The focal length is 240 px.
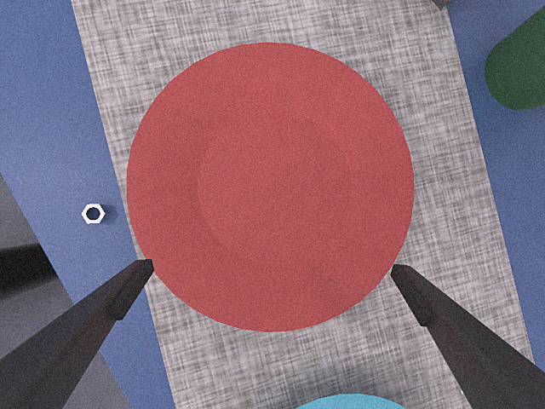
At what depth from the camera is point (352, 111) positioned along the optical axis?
17.8 centimetres

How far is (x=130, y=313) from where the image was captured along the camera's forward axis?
17.2 centimetres

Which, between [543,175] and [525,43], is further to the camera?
[543,175]

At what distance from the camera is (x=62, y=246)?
0.551 feet

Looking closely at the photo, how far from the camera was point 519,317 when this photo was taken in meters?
0.20

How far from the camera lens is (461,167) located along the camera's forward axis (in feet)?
0.65

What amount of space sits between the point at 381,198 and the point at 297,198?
6.2 centimetres

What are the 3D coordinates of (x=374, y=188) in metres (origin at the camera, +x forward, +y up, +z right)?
(0.180, 0.012, 0.075)

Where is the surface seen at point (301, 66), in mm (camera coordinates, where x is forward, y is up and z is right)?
(172, 97, 21)

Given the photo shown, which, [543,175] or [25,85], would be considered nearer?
[25,85]

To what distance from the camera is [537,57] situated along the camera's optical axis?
6.50 inches

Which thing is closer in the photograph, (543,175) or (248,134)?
(248,134)

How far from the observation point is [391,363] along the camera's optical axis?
189mm

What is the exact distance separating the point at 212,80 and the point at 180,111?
3.0 centimetres

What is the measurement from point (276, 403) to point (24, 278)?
49.2 centimetres

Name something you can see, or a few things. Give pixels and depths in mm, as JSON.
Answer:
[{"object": "nut", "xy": [89, 213], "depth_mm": 168}, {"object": "plate", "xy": [270, 187], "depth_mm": 178}]

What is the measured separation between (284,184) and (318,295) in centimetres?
8.2

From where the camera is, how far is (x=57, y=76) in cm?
17.0
